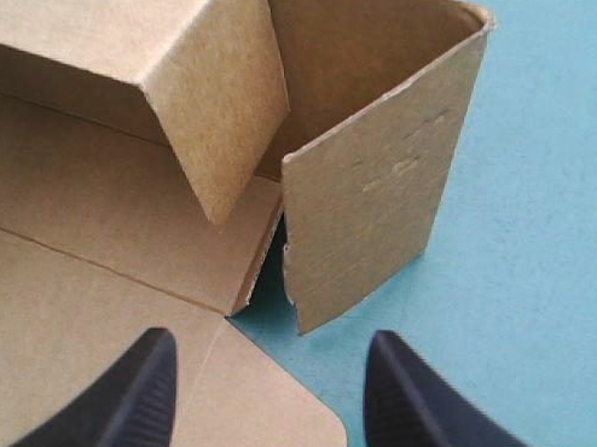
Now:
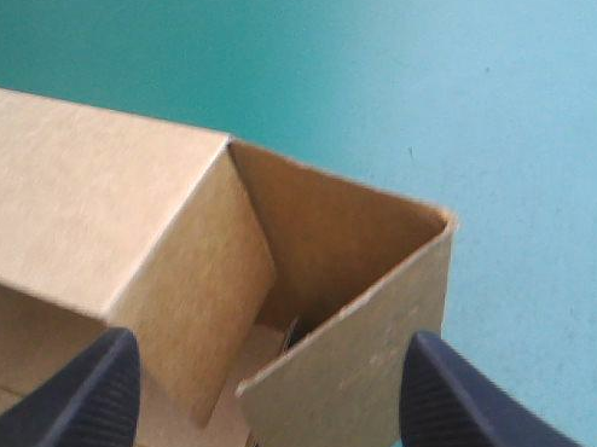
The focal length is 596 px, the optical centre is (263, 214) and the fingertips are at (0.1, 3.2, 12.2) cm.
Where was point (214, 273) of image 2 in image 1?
[236, 81]
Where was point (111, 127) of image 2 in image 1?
out of view
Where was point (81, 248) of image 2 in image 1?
[108, 27]
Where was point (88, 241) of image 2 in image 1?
[115, 22]
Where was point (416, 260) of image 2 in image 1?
[455, 53]
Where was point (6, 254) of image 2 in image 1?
[29, 29]
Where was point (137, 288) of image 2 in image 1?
[169, 67]
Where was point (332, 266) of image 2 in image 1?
[351, 94]
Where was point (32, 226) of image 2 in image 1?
[53, 7]
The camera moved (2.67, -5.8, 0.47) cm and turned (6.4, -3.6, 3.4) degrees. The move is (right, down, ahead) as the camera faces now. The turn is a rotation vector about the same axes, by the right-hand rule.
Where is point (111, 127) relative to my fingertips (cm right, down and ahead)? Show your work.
Same point in image 1: out of view, so can't triangulate
Depth ~ 28.6 cm
Right of the camera = (x - centre x) * depth / focal length = (111 - 263) * 28.6 / 596 = -7.3 cm
Down from the camera = (y - centre y) * depth / focal length = (127 - 214) * 28.6 / 596 = -4.2 cm
Offset = (right, down, depth) - fingertips = (-7.3, -4.2, 28.6) - (0.1, 3.2, 12.2) = (-7.4, -7.4, 16.4) cm
If I closed now, would that point be between the fingertips? no
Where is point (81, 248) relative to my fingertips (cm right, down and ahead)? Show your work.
Same point in image 1: (108, 27)
Lens distortion: small
Without the rotation = (108, 27) rotated by (-6.4, 3.6, -3.4) degrees = (143, 108)
Parallax in y = 108 - 248 = -140 px
Pixels from centre = 108 - 214 = -106 px
Depth = (focal length * move down - pixels from centre * move ahead) / parallax = (596 * (-5.8) - (-106) * 0.47) / (-140) = (-3456.8 - (-49.82)) / (-140) = -3406.98 / (-140) = 24.3 cm
Right of the camera = (x - centre x) * depth / focal length = (81 - 263) * 24.3 / 596 = -7.4 cm
Down from the camera = (y - centre y) * depth / focal length = (248 - 214) * 24.3 / 596 = 1.4 cm
Offset = (right, down, depth) - fingertips = (-7.4, 1.4, 24.3) - (0.1, 3.2, 12.2) = (-7.5, -1.8, 12.1) cm
If I closed now, would that point be between the fingertips? no
